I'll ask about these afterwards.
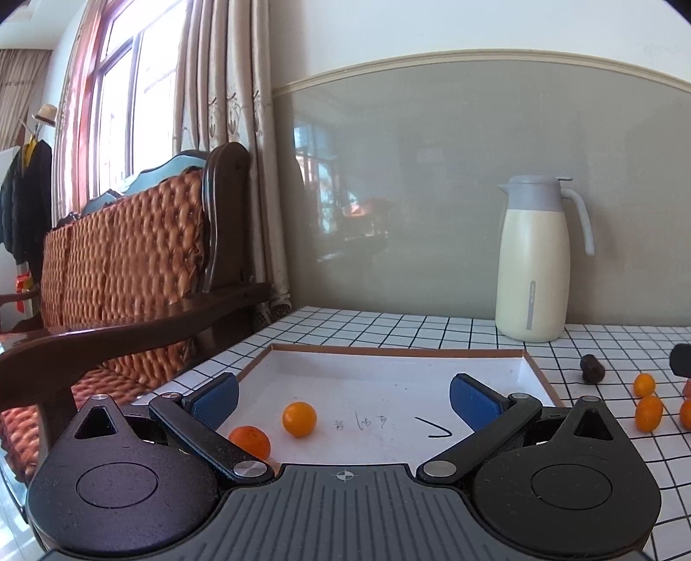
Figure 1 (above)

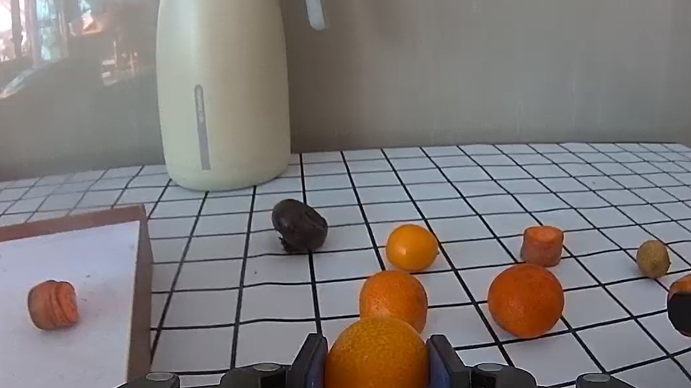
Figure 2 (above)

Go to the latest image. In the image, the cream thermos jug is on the left.
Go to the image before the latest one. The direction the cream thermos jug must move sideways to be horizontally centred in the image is left.
